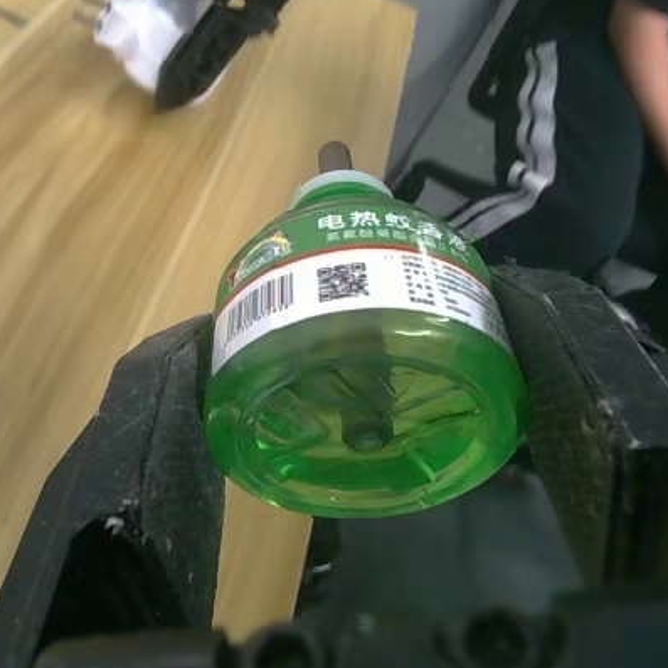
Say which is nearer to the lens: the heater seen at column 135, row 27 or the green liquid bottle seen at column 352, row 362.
the green liquid bottle

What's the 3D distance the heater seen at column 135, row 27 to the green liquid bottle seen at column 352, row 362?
28.7 cm

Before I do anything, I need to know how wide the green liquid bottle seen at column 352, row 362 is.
4.0 cm

